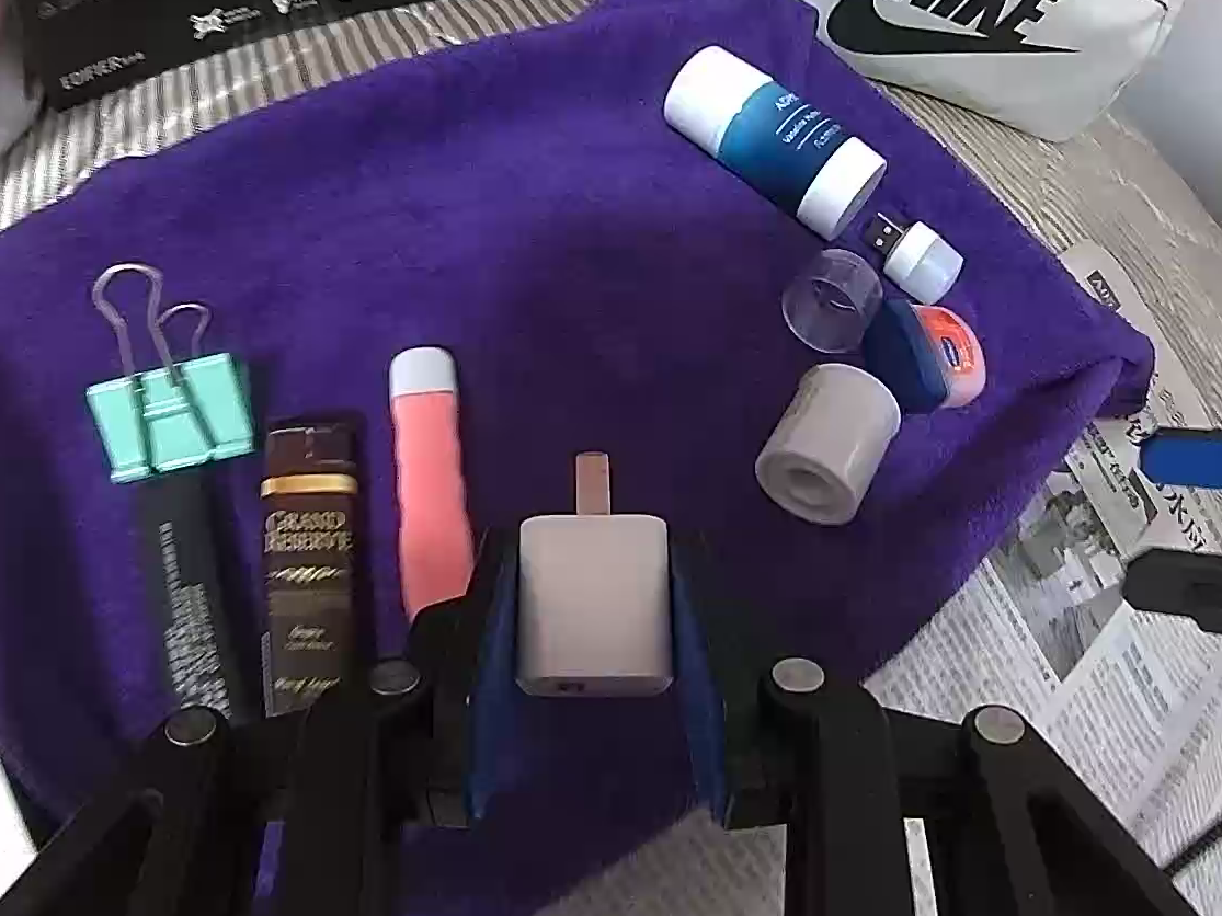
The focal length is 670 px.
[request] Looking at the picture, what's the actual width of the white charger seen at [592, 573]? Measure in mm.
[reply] 24mm
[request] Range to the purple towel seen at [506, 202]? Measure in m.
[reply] 0.210m
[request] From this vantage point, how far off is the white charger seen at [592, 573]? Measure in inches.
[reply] 4.2in
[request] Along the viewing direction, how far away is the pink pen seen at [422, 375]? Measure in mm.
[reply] 162mm
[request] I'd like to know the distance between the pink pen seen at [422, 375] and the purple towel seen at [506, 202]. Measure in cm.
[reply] 7.5cm
